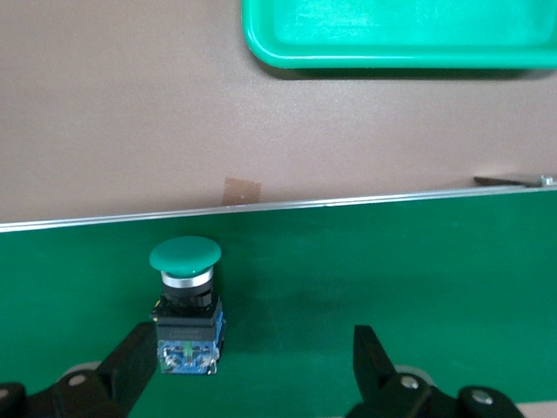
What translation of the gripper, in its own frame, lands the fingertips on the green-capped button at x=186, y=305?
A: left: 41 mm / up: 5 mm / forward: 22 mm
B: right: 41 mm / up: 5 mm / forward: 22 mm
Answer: A: left: 41 mm / up: 5 mm / forward: 22 mm
